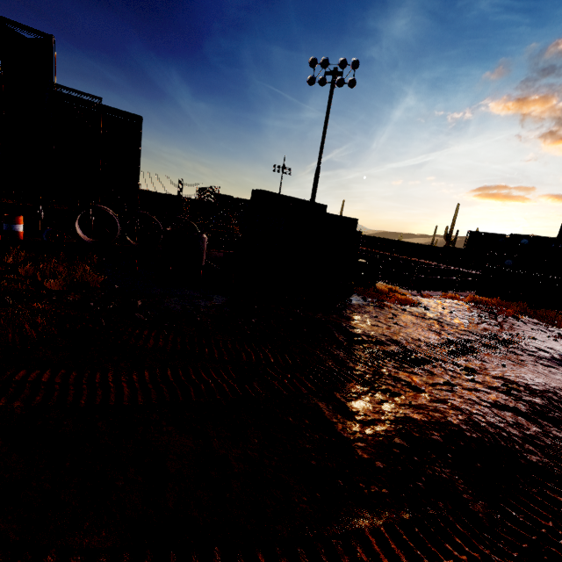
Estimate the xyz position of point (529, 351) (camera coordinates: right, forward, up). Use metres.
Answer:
(6.32, 7.13, -1.79)

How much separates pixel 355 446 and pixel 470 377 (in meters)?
3.30

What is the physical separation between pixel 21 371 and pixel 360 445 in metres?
4.03

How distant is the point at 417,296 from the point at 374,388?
375 inches

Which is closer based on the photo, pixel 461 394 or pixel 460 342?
pixel 461 394

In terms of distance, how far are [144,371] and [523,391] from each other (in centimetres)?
582

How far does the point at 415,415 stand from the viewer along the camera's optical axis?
11.6 feet

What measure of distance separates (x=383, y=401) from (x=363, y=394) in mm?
273

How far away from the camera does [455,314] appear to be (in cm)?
1009

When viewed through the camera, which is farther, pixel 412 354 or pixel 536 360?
pixel 536 360

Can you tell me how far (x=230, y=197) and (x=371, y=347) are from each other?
44299 millimetres

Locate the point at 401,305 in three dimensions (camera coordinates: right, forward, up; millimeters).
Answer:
(4320, 10055, -864)

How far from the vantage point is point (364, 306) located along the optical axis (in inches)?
364

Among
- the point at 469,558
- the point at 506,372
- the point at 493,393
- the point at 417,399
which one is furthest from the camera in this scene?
the point at 506,372

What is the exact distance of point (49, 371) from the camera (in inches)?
135

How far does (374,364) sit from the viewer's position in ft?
16.3

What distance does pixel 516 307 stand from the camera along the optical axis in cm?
1272

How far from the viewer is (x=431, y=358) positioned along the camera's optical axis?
5535mm

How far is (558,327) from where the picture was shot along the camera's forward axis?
10.9 meters

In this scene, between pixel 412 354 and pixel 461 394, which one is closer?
pixel 461 394

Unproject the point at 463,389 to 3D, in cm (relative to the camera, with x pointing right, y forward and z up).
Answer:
(287, 443, -171)

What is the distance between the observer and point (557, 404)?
4273 mm

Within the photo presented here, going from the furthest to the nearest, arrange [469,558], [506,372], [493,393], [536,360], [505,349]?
1. [505,349]
2. [536,360]
3. [506,372]
4. [493,393]
5. [469,558]
